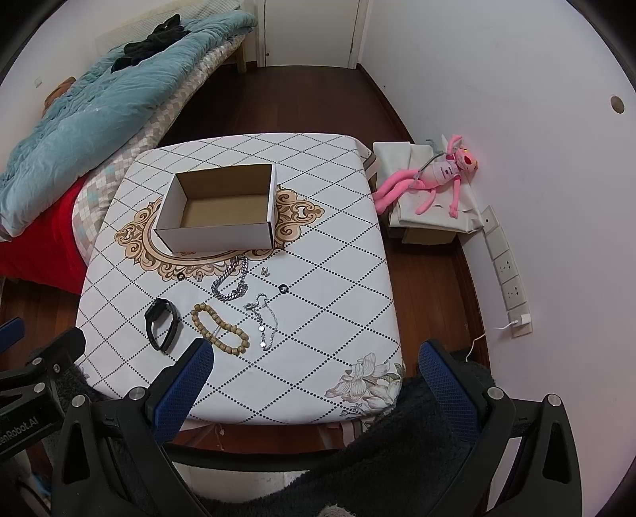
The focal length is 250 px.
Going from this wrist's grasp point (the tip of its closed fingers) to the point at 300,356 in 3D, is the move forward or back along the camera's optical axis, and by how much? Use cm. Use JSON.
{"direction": "forward", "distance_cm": 18.5}

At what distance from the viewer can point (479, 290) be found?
75.4 centimetres

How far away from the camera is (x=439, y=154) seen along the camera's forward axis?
766mm

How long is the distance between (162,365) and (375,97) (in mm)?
2006

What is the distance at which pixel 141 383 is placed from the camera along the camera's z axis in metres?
0.268

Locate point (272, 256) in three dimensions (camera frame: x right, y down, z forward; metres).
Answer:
(-0.067, -0.021, 0.372)

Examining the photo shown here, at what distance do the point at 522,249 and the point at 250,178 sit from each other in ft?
2.461

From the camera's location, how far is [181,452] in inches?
10.38

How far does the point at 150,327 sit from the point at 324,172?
1.354ft

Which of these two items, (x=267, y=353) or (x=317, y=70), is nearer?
(x=267, y=353)

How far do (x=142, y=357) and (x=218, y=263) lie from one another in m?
0.195

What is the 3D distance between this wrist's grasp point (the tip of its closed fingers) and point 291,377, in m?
0.204

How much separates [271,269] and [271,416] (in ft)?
0.693

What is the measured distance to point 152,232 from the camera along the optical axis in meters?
0.375

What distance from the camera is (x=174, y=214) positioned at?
35.6cm

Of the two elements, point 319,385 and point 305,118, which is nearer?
point 319,385

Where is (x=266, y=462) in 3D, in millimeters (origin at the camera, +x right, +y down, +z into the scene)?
(-72, 282, 274)

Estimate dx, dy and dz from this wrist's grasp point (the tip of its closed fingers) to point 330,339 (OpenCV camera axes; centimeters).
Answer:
(1.9, 5.7, 19.8)

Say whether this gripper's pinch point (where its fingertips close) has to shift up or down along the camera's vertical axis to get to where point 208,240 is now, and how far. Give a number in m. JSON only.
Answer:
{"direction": "up", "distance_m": 0.081}

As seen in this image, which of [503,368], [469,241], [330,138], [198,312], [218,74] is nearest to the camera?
[198,312]

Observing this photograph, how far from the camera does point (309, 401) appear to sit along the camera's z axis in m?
0.289

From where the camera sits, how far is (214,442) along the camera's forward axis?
0.578 metres

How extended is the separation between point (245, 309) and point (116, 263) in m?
0.279

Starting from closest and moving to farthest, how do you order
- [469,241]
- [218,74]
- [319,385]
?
1. [319,385]
2. [469,241]
3. [218,74]

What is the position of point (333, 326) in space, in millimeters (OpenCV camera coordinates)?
(24, 78, 335)

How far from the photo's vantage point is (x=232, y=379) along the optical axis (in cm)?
29.2

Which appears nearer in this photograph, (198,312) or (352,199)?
(198,312)
